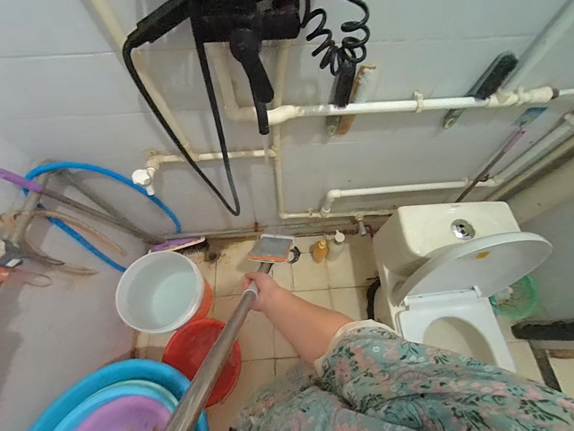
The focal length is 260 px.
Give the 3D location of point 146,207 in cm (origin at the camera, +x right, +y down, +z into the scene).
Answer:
(-58.0, -3.3, 107.1)

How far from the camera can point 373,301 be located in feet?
4.366

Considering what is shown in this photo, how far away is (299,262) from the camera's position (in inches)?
56.80

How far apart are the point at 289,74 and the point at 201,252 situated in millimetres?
1108

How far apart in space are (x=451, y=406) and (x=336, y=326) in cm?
21.4

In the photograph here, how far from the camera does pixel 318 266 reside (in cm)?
140.5

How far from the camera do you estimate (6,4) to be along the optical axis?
1.876 ft

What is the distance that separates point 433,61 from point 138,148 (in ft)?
3.120

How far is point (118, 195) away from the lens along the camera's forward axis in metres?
0.984

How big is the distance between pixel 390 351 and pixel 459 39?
764mm

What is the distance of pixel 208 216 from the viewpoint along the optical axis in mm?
1201

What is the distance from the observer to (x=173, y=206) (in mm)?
1100

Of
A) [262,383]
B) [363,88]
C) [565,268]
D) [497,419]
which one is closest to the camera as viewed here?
[497,419]

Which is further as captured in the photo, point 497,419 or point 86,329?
point 86,329

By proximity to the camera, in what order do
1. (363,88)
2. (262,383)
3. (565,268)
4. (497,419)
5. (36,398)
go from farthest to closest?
(262,383) → (565,268) → (36,398) → (363,88) → (497,419)

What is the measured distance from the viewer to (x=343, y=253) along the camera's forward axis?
138.0 cm

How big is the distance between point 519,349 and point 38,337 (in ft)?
6.396

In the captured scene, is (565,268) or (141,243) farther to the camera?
(141,243)

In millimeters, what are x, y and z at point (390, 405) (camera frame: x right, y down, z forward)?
(86, 158, 215)

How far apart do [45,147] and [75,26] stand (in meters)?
0.328

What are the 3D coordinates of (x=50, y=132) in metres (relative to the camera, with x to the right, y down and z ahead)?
(-0.657, -0.230, 0.720)

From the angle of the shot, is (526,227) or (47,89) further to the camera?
(526,227)

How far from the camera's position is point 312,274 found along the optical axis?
55.21 inches
